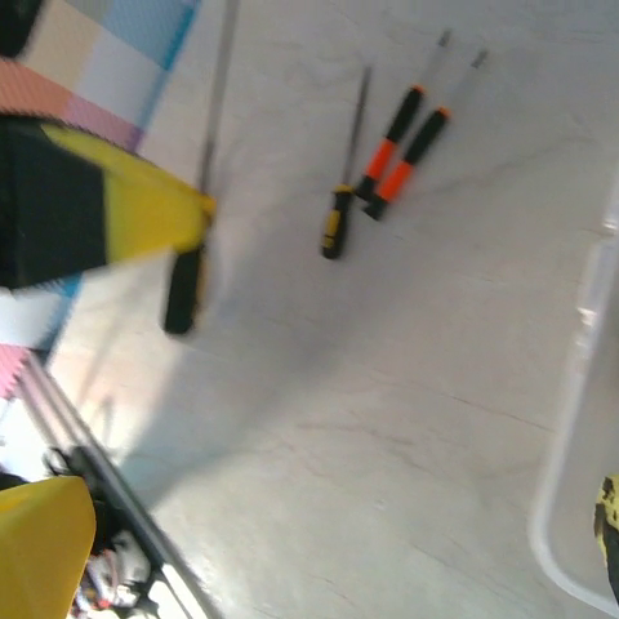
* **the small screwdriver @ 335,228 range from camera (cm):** 40.2
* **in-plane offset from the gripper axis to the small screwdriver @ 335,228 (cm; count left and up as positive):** 0.2, -4.7
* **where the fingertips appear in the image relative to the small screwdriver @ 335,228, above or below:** below
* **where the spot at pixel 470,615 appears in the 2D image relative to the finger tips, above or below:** below
